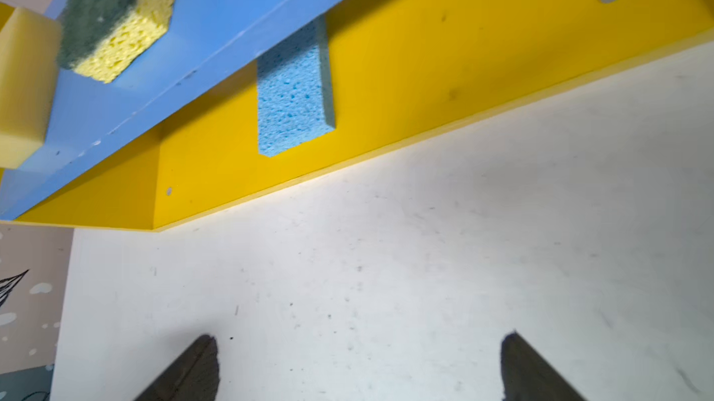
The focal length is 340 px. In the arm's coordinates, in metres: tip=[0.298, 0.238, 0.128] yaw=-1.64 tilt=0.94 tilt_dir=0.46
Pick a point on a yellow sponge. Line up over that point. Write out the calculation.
Yellow sponge: at (12, 110)
Spot straight below the gripper: (483, 316)
Gap right in the picture ≈ -0.257 m
Gap up in the picture ≈ 0.118 m
Picture right, in the arm's axes = (cos(yaw), sin(yaw)) = (cos(-1.64), sin(-1.64)) = (-0.069, -0.998)
Picture up, in the arm's axes = (-sin(yaw), cos(yaw)) = (0.998, -0.069)
Move = gap right · picture right + gap up · picture up = -0.257 · (-0.069, -0.998) + 0.118 · (0.998, -0.069) = (0.135, 0.248) m
New position = tip + move = (0.298, 0.238) + (0.135, 0.248) = (0.433, 0.486) m
Distance to move = √(0.135² + 0.248²) = 0.282 m
Lined up already (within 0.02 m)? 0.282 ≥ 0.02, so no
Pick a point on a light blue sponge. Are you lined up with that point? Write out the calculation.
Light blue sponge: at (296, 106)
Spot straight below the gripper: (483, 316)
Gap right in the picture ≈ -0.124 m
Gap up in the picture ≈ 0.141 m
Picture right, in the arm's axes = (cos(yaw), sin(yaw)) = (cos(-1.64), sin(-1.64)) = (-0.069, -0.998)
Picture up, in the arm's axes = (-sin(yaw), cos(yaw)) = (0.998, -0.069)
Move = gap right · picture right + gap up · picture up = -0.124 · (-0.069, -0.998) + 0.141 · (0.998, -0.069) = (0.149, 0.114) m
New position = tip + move = (0.298, 0.238) + (0.149, 0.114) = (0.447, 0.352) m
Distance to move = √(0.149² + 0.114²) = 0.188 m
Lined up (within 0.02 m)? 0.188 ≥ 0.02, so no
